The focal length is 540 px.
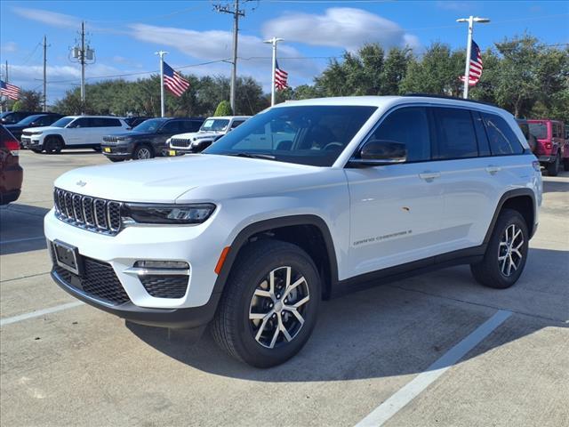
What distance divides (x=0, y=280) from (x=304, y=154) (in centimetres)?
350

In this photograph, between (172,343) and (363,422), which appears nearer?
(363,422)

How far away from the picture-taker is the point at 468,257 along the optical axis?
16.6ft

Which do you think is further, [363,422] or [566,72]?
[566,72]

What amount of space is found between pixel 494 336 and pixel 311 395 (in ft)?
5.84

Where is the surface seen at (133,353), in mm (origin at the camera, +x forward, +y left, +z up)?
(3842, 1076, -999)

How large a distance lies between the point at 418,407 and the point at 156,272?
1727mm

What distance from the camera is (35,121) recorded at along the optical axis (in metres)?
27.6

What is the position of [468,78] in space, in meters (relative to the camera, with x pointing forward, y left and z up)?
(24.62, -8.40, 6.16)

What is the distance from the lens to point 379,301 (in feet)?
16.7

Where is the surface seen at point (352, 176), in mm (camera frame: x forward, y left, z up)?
(3898, -493, 267)

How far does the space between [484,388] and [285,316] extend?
1355mm

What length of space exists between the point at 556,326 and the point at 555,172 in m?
16.2

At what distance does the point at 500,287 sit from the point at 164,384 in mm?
3663

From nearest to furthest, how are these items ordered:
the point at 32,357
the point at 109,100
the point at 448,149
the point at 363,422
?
the point at 363,422 < the point at 32,357 < the point at 448,149 < the point at 109,100

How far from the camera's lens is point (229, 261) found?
3217mm

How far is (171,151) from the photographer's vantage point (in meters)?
18.2

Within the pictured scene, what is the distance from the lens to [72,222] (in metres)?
3.69

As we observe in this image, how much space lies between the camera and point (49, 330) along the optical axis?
4211mm

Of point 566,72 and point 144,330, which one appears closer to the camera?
point 144,330

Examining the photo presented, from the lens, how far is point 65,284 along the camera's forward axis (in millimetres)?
3695

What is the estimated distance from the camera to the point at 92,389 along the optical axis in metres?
3.33

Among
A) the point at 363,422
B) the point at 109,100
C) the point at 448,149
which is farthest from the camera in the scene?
the point at 109,100
